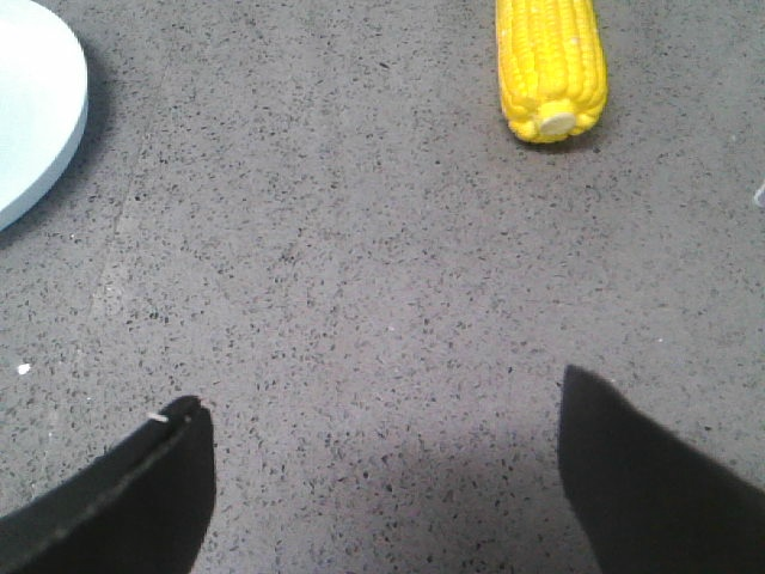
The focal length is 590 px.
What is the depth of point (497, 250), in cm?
27.8
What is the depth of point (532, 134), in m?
0.29
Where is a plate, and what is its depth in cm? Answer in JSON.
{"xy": [43, 68], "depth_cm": 32.8}
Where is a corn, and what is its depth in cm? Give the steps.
Pixel: (554, 86)
Edges: (499, 71), (606, 71)
Apparent span = 606 - 499 = 107 px
Physical span ≈ 5.0 cm
Depth = focal length * physical span / apparent span = 590 * 5.0 / 107 = 27.6 cm
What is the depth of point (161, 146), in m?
0.31
